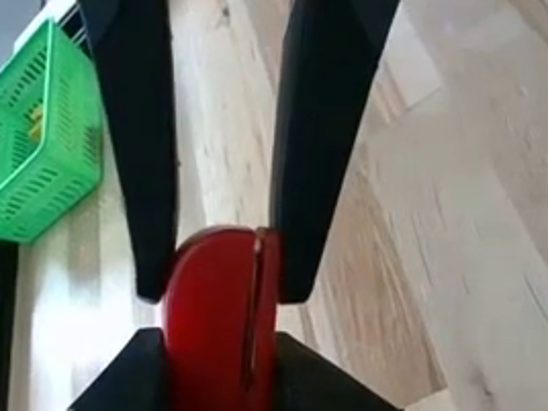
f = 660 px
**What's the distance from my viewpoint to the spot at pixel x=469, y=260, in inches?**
9.7 inches

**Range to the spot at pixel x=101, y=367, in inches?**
13.9 inches

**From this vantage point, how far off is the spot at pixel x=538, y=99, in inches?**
10.2 inches

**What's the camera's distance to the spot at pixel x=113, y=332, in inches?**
14.2 inches

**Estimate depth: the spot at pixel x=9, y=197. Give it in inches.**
16.7 inches

